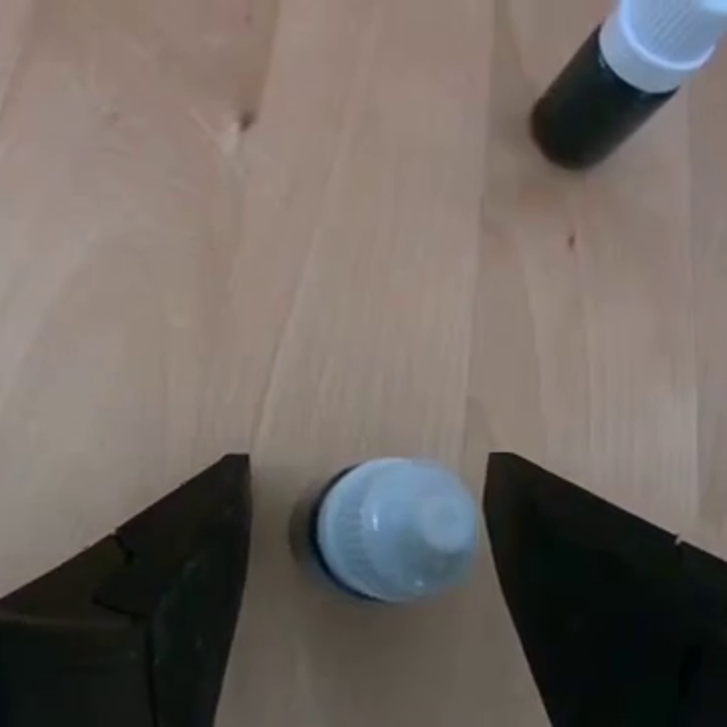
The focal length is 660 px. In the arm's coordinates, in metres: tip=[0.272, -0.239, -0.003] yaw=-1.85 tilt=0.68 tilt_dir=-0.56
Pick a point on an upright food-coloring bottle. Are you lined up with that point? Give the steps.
Upright food-coloring bottle: pixel (388, 530)
Going straight down, the gripper lands at: (349, 484)
Offset right in the picture ≈ -0.007 m (as if seen from straight overhead; perspective puts the point's pixel right of the landing spot)
Offset up in the picture ≈ -0.009 m
Picture right, in the arm's axes = (cos(yaw), sin(yaw)) = (cos(-1.85), sin(-1.85)) = (-0.276, -0.961)
Picture up, in the arm's axes = (-sin(yaw), cos(yaw)) = (0.961, -0.276)
Move = offset right × picture right + offset up × picture up = -0.007 × (-0.276, -0.961) + (-0.009) × (0.961, -0.276) = (-0.007, 0.009) m
Target = tip + move = (0.272, -0.239) + (-0.007, 0.009) = (0.265, -0.230) m
Distance to move = √((-0.007)² + 0.009²) = 0.011 m
Lined up (within 0.02 m)? 0.011 < 0.02, so yes
